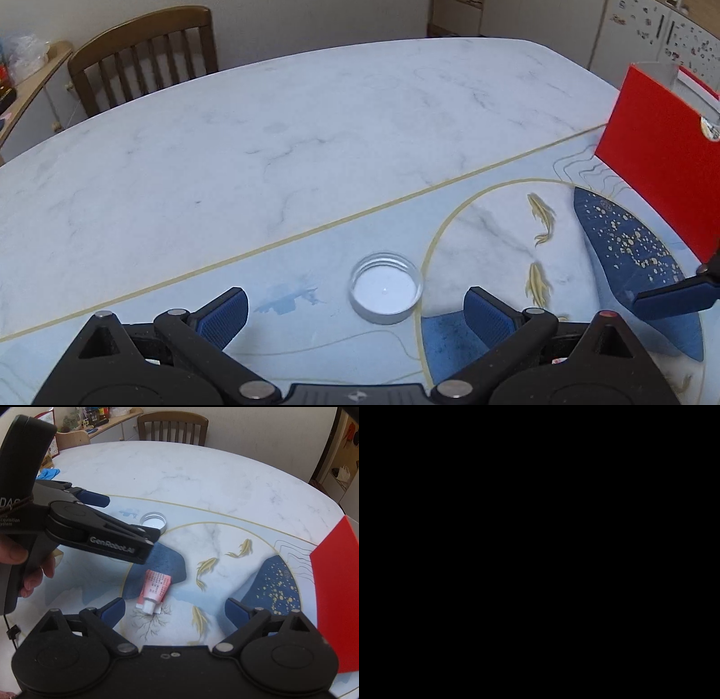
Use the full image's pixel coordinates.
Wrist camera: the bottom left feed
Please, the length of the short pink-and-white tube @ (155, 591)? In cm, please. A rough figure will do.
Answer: It measures roughly 5 centimeters.
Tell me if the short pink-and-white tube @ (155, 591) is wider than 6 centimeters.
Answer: no
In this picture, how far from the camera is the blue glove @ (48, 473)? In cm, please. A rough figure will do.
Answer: It's roughly 36 centimeters from the lens.
